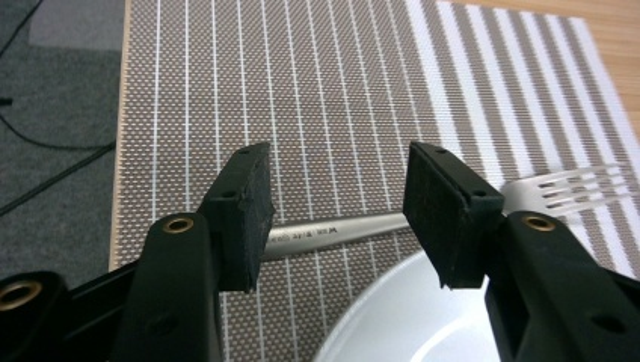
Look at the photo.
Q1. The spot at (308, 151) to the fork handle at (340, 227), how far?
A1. 1.6 inches or so.

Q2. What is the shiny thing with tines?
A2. It is a metal fork.

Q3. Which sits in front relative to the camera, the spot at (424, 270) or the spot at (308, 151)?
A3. The spot at (424, 270) is nearer.

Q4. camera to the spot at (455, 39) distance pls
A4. 8.2 inches or so.

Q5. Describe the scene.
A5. Two black gripper fingers are positioned over a table setting. A silver fork and part of a white dish rest on a striped woven placemat. Some wood surface shows at the top right, and a dark grey area with black cables is on the left.

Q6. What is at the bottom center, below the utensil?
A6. It is a smooth white dish, only partly in view.

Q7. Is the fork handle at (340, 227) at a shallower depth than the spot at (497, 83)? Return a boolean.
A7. true

